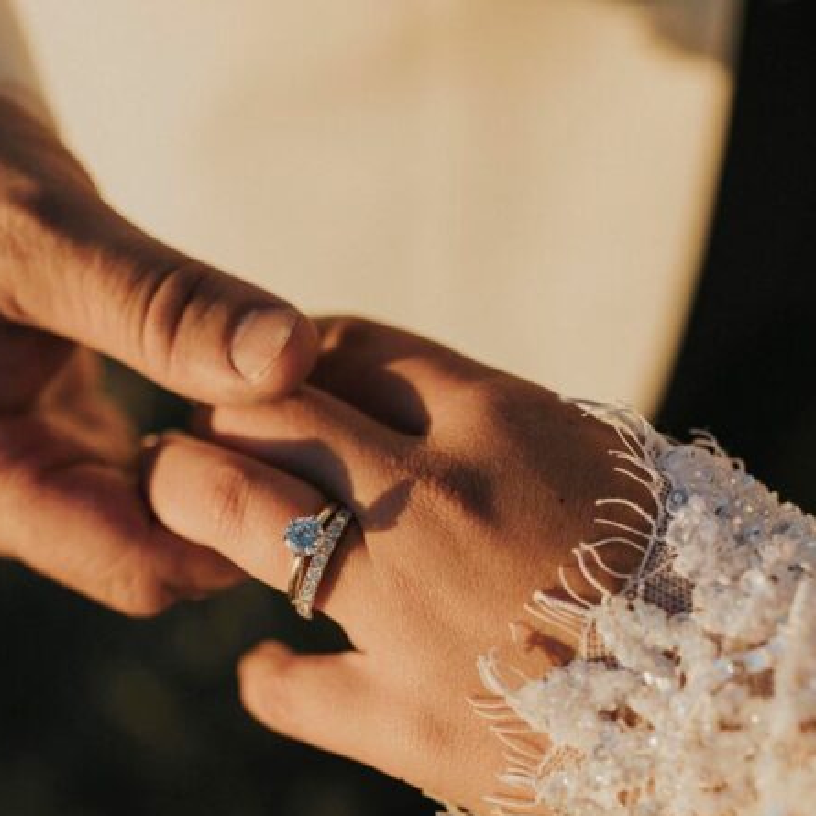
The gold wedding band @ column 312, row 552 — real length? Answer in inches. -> 0.7 inches.
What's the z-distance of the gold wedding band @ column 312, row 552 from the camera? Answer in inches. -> 10.2 inches.
